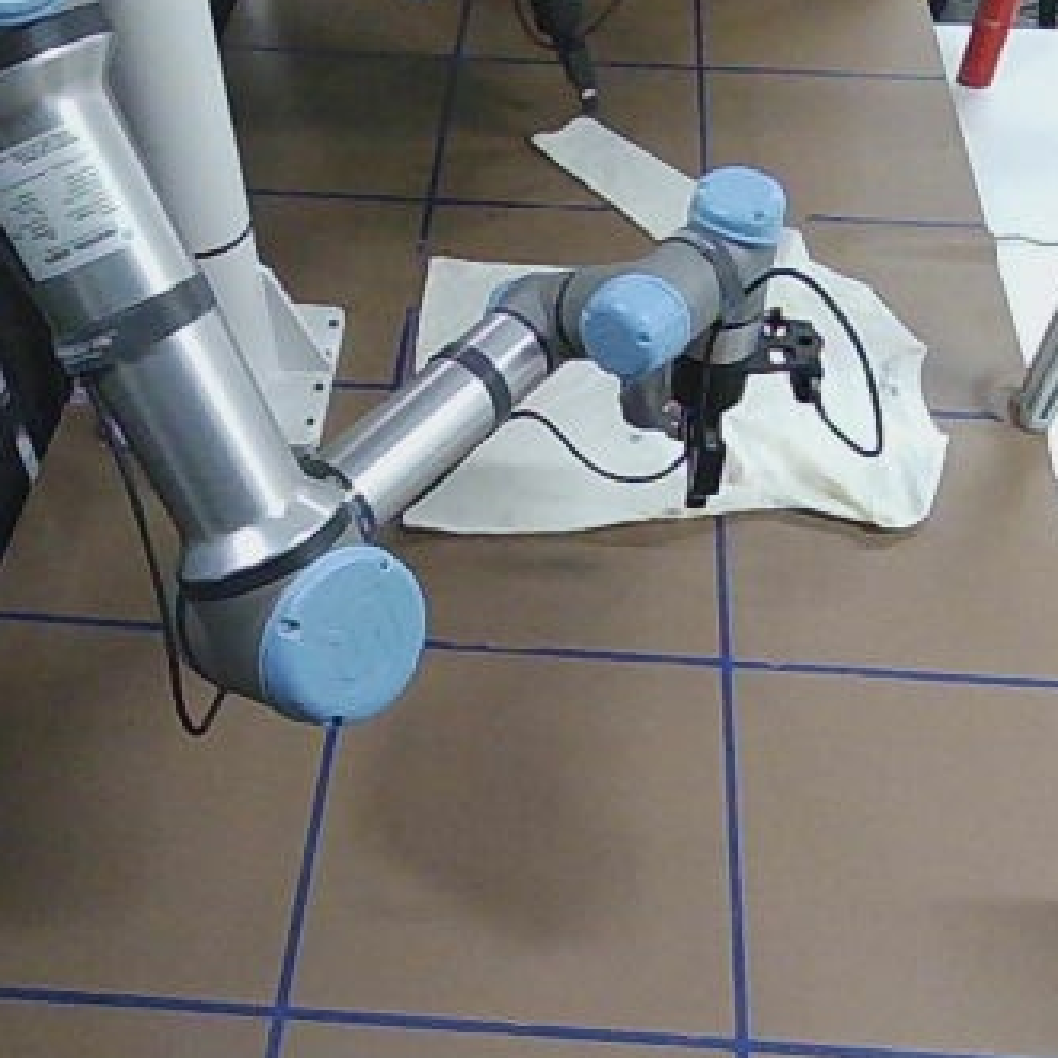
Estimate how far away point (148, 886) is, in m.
1.09
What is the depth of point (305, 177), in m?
1.74
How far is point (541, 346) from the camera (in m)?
0.98
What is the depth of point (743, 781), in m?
1.16
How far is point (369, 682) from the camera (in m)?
0.75
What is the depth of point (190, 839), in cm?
111.9
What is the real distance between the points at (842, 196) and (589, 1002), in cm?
127.8
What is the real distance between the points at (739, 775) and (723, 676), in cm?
12.1
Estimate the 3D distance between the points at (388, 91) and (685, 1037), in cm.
155.7
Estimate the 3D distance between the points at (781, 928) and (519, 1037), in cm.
25.8
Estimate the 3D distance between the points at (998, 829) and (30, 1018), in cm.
89.7
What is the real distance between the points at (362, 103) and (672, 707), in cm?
120.6
